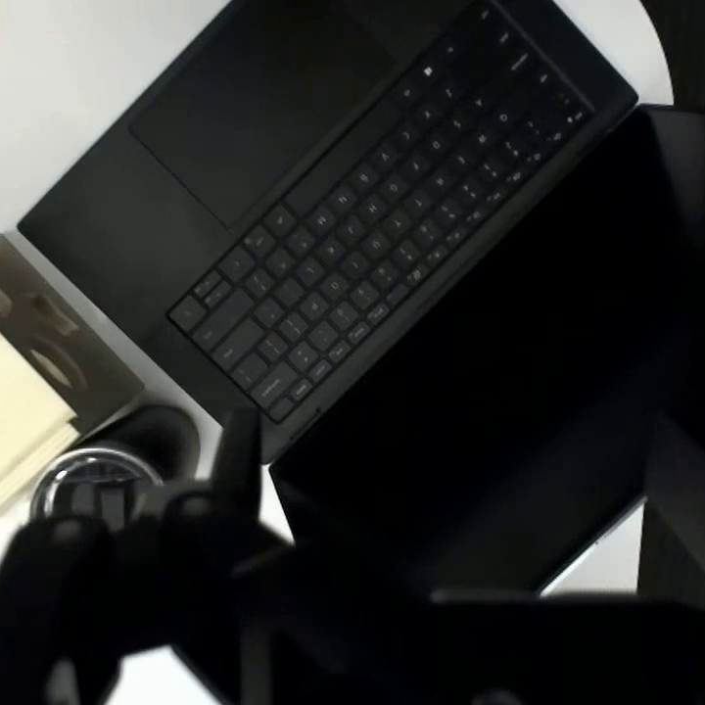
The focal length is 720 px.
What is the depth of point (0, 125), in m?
0.462
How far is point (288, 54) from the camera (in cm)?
44.9
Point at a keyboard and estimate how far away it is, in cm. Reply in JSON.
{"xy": [480, 111], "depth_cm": 45.3}
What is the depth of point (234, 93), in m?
0.450
